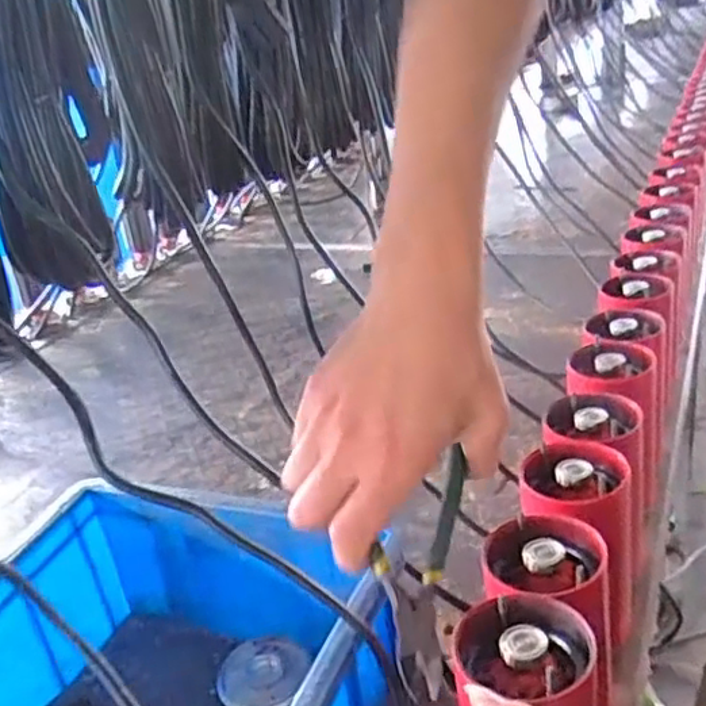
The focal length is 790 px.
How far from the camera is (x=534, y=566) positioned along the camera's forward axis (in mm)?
486

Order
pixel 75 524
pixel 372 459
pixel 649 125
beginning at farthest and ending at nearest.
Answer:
pixel 649 125 > pixel 75 524 > pixel 372 459

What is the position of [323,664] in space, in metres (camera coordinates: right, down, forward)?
(-0.017, 0.184, 0.460)

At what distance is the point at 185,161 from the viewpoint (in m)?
0.61

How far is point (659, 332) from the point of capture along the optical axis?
75.4 centimetres

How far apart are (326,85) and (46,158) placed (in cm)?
42.1

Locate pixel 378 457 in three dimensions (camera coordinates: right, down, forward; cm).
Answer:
(1.2, 5.0, 37.2)

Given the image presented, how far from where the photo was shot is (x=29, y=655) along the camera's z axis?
58.7 cm

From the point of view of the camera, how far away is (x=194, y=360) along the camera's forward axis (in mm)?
1271

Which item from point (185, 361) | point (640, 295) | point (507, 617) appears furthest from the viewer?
point (185, 361)

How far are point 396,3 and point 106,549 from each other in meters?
0.69

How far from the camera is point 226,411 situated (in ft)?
3.55

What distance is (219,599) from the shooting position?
0.66 meters

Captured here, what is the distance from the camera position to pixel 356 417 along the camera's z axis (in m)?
0.38

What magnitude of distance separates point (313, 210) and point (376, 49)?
1.06 metres

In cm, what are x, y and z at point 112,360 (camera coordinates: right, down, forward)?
(-39.7, 1.3, 132.1)

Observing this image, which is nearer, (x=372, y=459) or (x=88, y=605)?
(x=372, y=459)

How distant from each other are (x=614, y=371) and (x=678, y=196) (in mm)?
567

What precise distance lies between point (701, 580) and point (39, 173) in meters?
1.75

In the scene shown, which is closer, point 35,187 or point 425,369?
point 425,369

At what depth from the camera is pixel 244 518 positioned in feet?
2.00

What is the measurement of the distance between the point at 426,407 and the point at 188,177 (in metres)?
0.33

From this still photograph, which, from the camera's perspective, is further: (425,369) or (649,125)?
(649,125)
